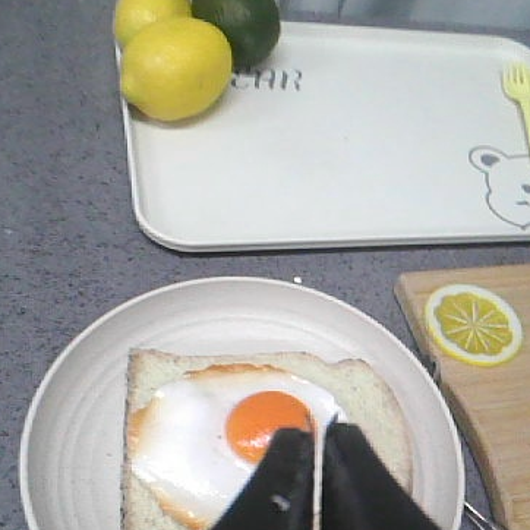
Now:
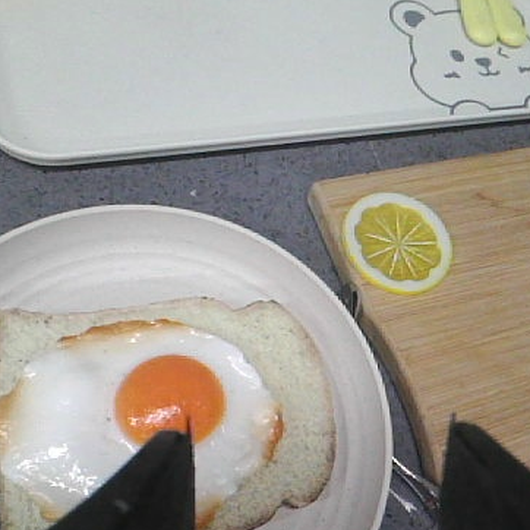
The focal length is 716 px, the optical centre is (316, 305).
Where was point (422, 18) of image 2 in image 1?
[497, 160]
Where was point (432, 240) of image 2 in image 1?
[504, 325]
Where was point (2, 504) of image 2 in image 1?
[127, 497]
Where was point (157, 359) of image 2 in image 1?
[262, 394]
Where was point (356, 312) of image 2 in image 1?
[434, 376]
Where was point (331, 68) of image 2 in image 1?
[417, 193]
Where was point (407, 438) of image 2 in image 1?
[480, 493]
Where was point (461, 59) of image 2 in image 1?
out of view
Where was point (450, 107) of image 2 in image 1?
[521, 227]
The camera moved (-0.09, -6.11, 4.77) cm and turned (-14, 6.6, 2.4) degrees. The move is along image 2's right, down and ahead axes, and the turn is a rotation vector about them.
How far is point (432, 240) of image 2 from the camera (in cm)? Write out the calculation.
Same point in image 1: (504, 325)
Lens distortion: small
Without the rotation = (504, 325) rotated by (14, -6.6, -2.4) degrees = (418, 143)
Shift in y = 143 − 240 = -97 px
Pixels from centre = 143 − 305 = -162 px
Depth = (focal length × move down − pixels from centre × move ahead) ÷ shift = (716 × (-6.11) − (-162) × 4.77) ÷ (-97) = (-4374.76 − (-772.74)) ÷ (-97) = -3602.02 ÷ (-97) = 37.1 cm
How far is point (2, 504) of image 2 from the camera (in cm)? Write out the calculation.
Same point in image 1: (127, 497)
Lens distortion: small
Without the rotation = (127, 497) rotated by (14, -6.6, -2.4) degrees = (49, 331)
Shift in y = 331 − 504 = -173 px
Pixels from centre = 331 − 305 = 26 px
Depth = (focal length × move down − pixels from centre × move ahead) ÷ shift = (716 × (-6.11) − 26 × 4.77) ÷ (-173) = (-4374.76 − 124.02) ÷ (-173) = -4498.78 ÷ (-173) = 26.0 cm
